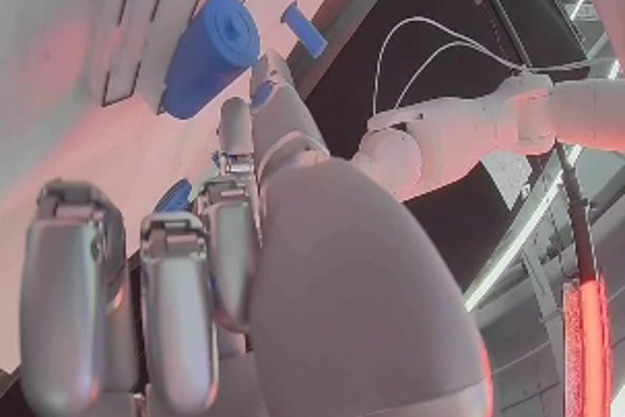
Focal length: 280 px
**Does the blue cylinder near column 221, row 40 stretch wider than 1.3 cm? Return a boolean.**
True

**In the real world, how long is the blue cylinder near column 221, row 40, in centimetres? A rough figure will do.**
6 cm.

